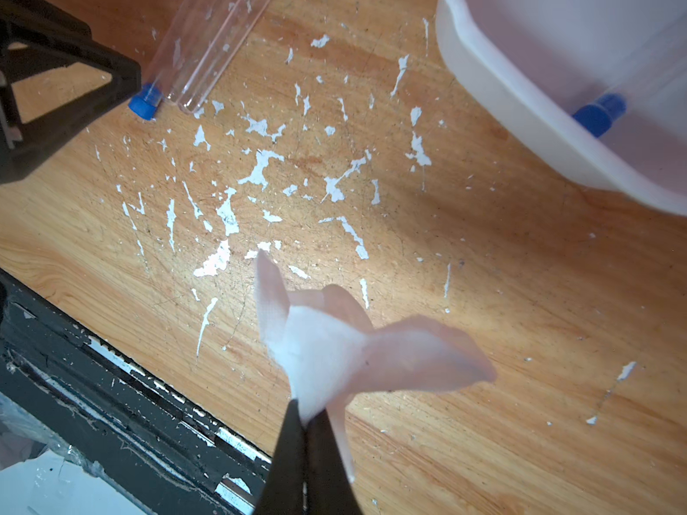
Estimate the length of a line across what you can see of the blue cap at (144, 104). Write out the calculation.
Real size ≈ 2.2 cm
Edges: (137, 114), (157, 88)
Apparent size = √((157 - 137)² + (114 - 88)²) = 33 px
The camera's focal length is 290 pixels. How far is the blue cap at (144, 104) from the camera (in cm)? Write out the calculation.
Distance = focal length × real size / apparent size = 290 × 2.2 / 33 = 19.3 cm
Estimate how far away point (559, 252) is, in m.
0.17
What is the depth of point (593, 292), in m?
0.16
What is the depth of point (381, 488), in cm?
21.2
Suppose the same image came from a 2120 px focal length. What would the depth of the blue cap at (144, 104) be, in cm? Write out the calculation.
Distance = focal length × real size / apparent size = 2120 × 2.2 / 33 = 141.3 cm
